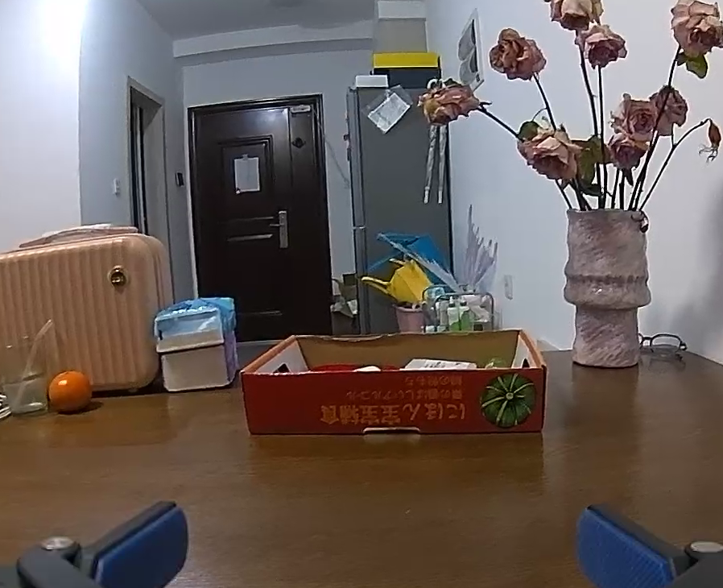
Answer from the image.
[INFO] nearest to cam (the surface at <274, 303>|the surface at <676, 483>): the surface at <676, 483>
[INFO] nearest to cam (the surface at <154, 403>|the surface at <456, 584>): the surface at <456, 584>
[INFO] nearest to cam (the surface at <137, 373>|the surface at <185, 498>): the surface at <185, 498>
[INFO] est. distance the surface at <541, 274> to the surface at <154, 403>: 1372 mm
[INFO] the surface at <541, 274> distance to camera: 1846 mm
